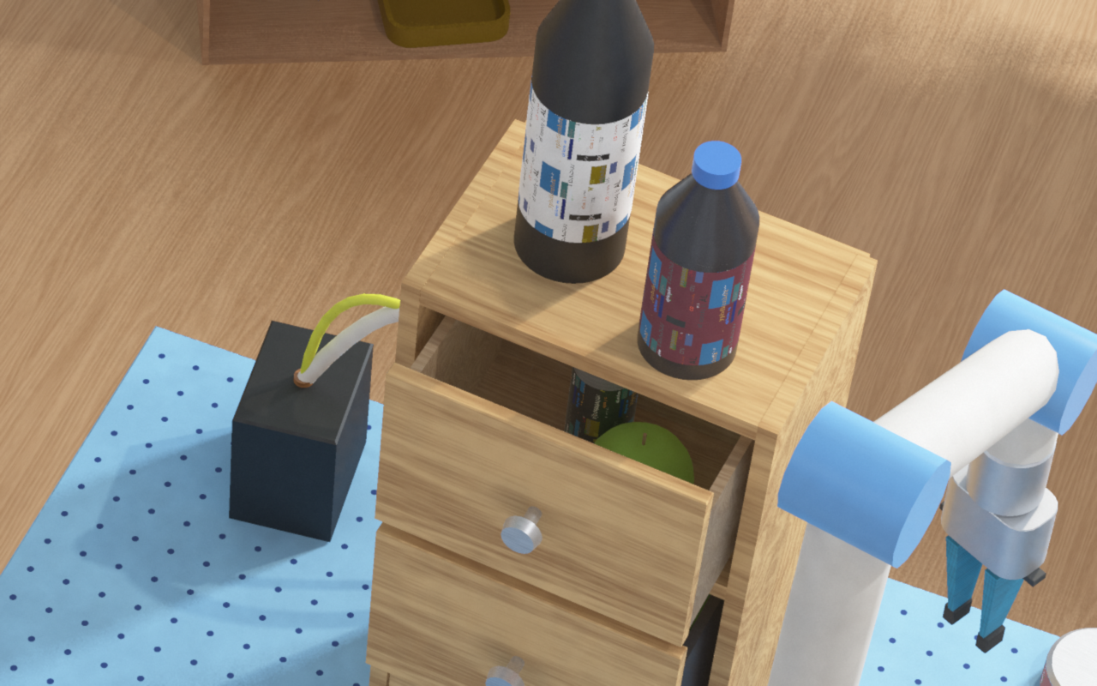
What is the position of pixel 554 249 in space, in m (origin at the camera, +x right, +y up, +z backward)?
(0.004, 0.062, -2.508)

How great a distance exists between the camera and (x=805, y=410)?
252.0 cm

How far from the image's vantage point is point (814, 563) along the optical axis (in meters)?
2.09

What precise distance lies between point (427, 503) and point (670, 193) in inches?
11.84

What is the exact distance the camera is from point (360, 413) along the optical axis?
9.945 ft

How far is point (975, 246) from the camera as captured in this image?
4.45m

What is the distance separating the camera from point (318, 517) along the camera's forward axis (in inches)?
118.53

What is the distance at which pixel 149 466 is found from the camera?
10.072 ft

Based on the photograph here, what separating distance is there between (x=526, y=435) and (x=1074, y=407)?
0.36 m

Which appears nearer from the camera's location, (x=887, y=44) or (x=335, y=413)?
(x=335, y=413)

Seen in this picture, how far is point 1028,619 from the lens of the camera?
13.387 feet

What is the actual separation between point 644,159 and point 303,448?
5.267 ft

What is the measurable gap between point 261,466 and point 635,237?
0.53m

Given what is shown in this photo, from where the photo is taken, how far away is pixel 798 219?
445.5cm

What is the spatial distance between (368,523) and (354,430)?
0.271ft

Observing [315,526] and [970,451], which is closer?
[970,451]

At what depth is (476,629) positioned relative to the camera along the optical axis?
8.657 ft

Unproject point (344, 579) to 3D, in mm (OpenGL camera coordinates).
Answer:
(-163, -188, -3009)

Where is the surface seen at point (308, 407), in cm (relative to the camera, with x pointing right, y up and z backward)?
(-18.8, -5.1, -296.2)

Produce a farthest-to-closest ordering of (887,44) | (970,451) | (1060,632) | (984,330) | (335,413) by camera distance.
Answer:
(887,44)
(1060,632)
(335,413)
(984,330)
(970,451)

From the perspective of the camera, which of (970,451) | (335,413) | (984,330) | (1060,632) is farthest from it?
(1060,632)

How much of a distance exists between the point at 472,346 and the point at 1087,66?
2194mm

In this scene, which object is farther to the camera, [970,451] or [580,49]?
[580,49]
